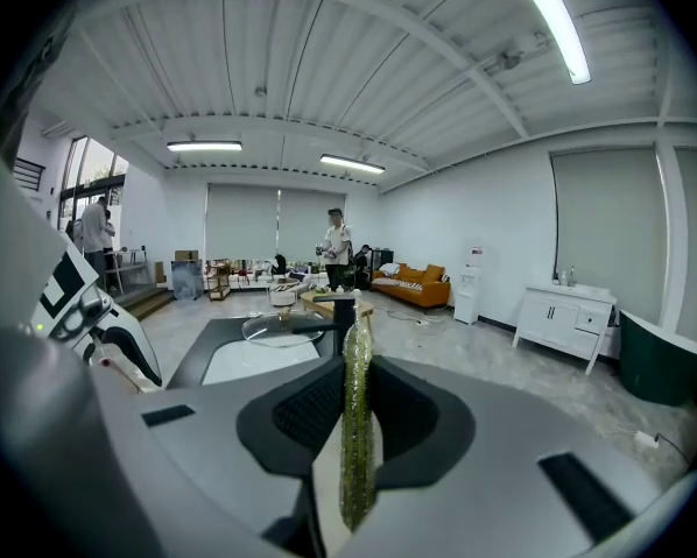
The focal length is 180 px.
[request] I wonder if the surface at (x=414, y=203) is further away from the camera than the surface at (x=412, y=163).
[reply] yes
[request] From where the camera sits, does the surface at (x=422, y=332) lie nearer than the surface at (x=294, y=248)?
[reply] yes
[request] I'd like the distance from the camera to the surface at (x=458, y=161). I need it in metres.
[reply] ~2.37m
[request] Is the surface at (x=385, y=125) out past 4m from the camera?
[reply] no
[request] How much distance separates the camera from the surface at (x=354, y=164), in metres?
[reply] ~2.73m
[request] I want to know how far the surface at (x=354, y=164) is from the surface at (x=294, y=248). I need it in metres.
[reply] ~2.63m
